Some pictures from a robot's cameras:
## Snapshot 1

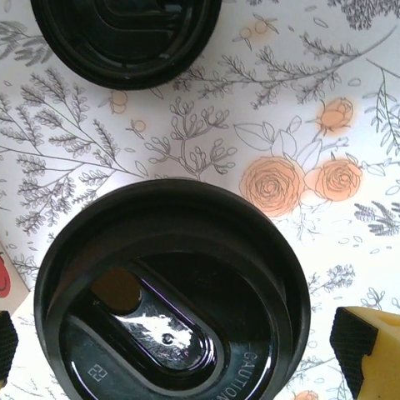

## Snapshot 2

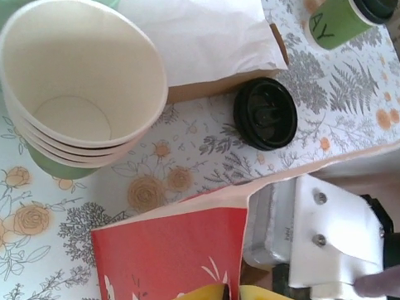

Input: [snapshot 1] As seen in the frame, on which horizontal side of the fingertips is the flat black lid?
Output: Left
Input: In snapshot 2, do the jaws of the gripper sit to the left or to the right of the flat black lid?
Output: Left
